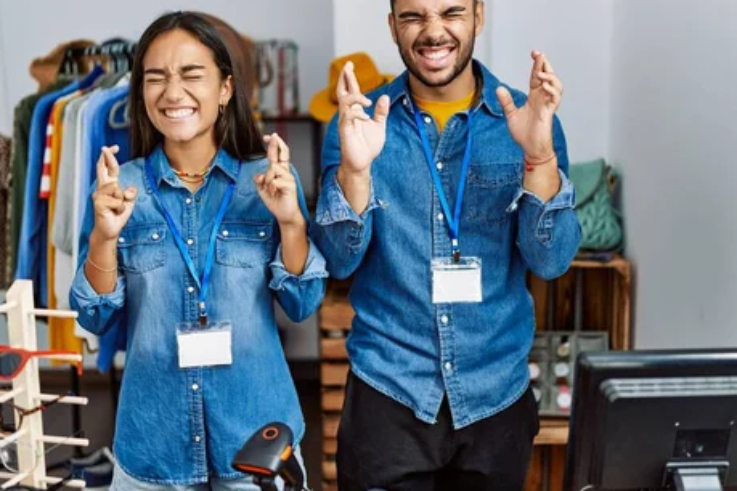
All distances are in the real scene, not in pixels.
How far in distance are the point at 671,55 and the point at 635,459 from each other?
64.8 inches

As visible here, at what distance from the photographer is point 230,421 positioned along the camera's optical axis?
6.04 feet

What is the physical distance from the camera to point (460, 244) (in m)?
1.96

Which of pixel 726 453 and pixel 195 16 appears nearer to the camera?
pixel 726 453

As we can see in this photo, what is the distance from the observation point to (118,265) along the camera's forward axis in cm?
183

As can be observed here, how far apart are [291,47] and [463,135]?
258 cm

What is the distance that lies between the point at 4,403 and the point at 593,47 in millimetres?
2528

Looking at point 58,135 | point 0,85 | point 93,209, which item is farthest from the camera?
point 0,85

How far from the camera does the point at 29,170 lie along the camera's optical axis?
10.5ft

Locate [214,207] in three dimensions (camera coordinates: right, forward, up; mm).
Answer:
(-315, 1850, 77)

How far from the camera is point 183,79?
1810 millimetres

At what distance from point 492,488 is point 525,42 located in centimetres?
187

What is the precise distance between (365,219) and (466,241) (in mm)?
235

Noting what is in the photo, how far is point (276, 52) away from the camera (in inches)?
172

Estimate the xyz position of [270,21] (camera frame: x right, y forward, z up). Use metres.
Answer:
(-0.50, 4.62, 1.15)

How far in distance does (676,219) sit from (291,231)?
1329 mm

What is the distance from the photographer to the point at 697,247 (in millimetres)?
2442

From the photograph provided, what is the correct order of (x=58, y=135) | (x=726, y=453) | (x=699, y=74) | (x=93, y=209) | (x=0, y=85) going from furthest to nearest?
(x=0, y=85)
(x=58, y=135)
(x=699, y=74)
(x=93, y=209)
(x=726, y=453)

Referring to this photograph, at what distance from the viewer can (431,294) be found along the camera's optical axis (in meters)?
1.94

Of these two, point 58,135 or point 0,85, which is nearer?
point 58,135

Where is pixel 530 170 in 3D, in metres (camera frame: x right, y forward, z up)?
(0.33, 1.85, 0.15)

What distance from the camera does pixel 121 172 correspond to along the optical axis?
189 cm
